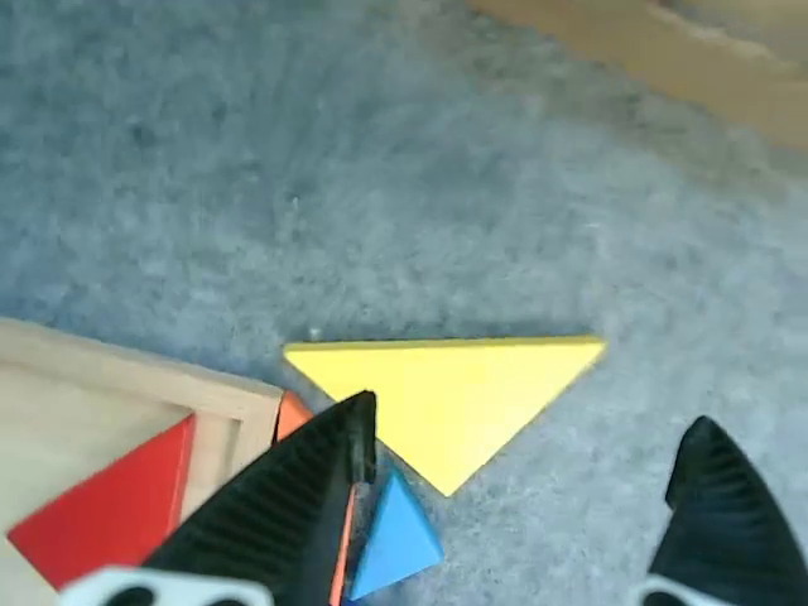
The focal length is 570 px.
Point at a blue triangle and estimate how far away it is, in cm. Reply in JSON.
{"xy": [394, 537], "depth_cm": 18.3}
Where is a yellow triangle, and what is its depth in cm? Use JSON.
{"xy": [450, 392], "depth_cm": 17.2}
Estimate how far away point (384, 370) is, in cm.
17.0
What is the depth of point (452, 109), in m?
0.17
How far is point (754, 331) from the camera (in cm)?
18.3
